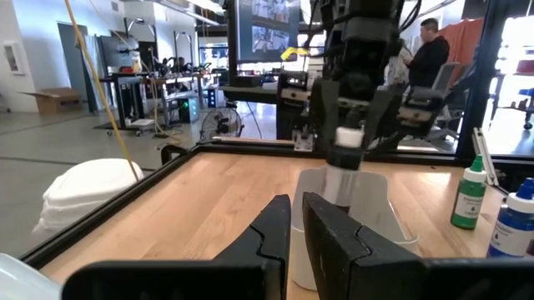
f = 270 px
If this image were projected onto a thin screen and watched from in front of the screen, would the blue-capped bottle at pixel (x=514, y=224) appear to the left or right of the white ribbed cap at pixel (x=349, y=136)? right
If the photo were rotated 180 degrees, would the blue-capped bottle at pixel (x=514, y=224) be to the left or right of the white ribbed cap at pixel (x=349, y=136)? left
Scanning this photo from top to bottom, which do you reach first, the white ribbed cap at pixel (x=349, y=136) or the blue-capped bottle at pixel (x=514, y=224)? the white ribbed cap
